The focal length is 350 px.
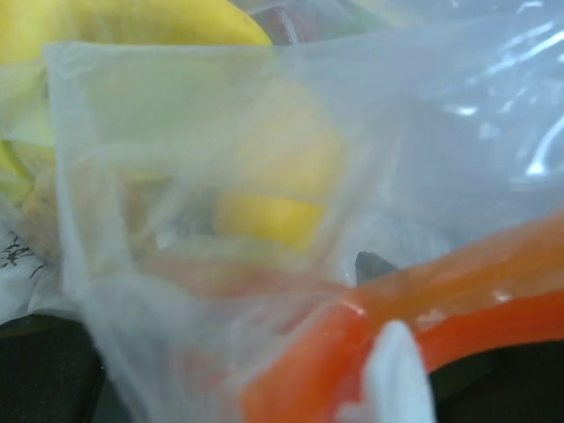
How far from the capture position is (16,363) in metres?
0.06

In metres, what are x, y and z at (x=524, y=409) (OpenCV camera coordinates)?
(0.036, 0.029, 0.052)

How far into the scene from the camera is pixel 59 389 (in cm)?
6.8

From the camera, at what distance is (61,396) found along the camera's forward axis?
0.07 metres

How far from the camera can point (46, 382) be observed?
0.210 feet

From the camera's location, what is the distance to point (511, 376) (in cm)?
5.3

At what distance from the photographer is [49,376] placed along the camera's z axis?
0.07 metres

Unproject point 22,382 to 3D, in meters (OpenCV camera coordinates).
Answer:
(-0.045, 0.029, 0.059)

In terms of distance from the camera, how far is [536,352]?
4.7 centimetres

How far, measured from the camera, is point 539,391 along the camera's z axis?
4.9cm

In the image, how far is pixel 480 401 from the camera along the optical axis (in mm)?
61
